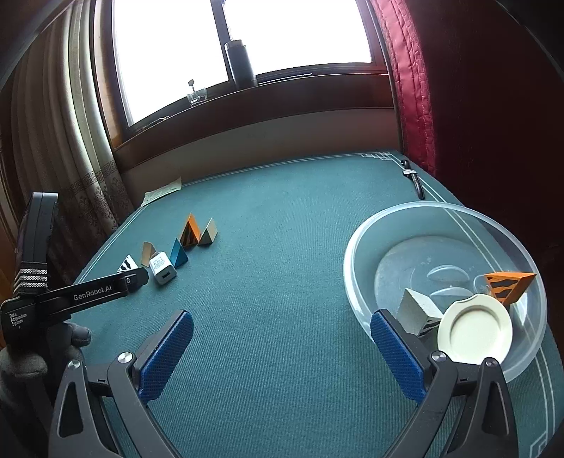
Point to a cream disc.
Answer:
(474,327)

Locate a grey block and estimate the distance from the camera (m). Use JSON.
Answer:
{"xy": [417, 310], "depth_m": 0.128}

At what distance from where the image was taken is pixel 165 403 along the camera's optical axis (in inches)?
5.26

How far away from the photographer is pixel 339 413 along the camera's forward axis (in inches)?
4.55

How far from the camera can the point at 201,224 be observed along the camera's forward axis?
37.1 centimetres

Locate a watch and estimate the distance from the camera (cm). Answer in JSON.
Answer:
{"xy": [414, 178], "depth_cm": 32.5}

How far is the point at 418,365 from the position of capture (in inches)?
2.38

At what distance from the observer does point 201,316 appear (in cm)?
21.0

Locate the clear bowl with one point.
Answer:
(356, 246)

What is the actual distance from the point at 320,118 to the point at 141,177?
67.8 centimetres

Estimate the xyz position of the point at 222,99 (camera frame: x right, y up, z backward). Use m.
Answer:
(-0.183, 0.447, -0.524)

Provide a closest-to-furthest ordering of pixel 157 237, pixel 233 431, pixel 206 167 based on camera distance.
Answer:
pixel 233 431 → pixel 157 237 → pixel 206 167

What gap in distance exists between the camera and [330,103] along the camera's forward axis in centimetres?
50.9

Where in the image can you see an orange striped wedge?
(509, 287)

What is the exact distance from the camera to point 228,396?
0.457 feet

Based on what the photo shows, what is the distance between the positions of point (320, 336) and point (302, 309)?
0.03 metres

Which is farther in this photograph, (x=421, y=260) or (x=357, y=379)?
(x=421, y=260)

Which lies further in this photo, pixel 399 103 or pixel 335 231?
pixel 399 103

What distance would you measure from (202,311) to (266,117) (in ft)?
1.85

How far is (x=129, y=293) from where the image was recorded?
0.26 meters

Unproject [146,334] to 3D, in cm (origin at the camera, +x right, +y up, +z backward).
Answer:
(-15.7, -9.8, -19.8)

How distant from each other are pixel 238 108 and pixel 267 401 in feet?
2.23
